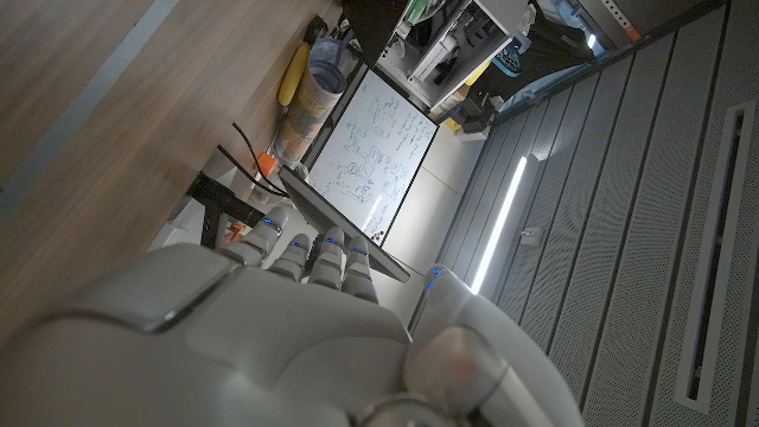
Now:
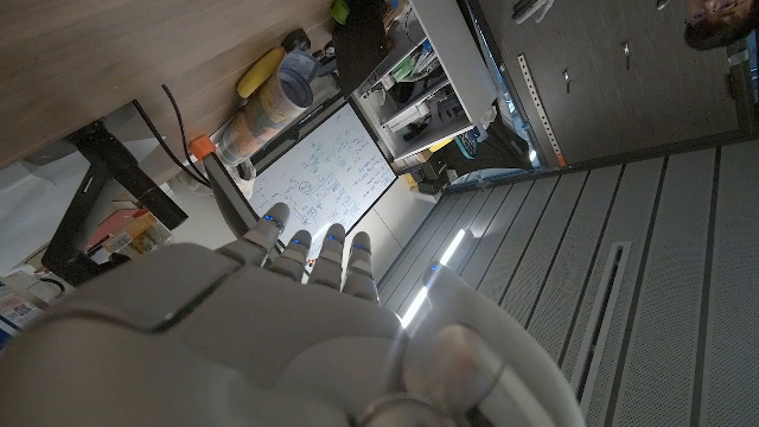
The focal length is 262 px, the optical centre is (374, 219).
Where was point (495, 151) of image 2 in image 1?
[543, 56]
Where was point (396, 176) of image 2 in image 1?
[437, 125]
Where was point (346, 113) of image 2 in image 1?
[371, 80]
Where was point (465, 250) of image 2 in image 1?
[531, 178]
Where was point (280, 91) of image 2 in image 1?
[316, 86]
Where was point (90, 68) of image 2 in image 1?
[192, 130]
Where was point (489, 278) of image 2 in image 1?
[567, 198]
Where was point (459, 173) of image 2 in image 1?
[505, 97]
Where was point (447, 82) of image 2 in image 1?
[469, 1]
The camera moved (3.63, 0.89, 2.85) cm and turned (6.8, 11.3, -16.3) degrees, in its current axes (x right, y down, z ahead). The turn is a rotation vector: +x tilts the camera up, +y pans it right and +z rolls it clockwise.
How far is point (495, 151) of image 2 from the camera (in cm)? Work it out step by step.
Same point in image 1: (543, 56)
Lens distortion: small, but non-square pixels can throw off triangulation
Depth ≈ 226.5 cm
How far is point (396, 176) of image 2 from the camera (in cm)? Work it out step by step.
Same point in image 1: (437, 125)
Lens distortion: small
With the camera's turn undone = (437, 125) rotated by (-6.8, -11.3, 16.3) degrees = (402, 174)
Shift in x = 402 - 396 = 6 px, too small to triangulate
Depth ≈ 244.7 cm
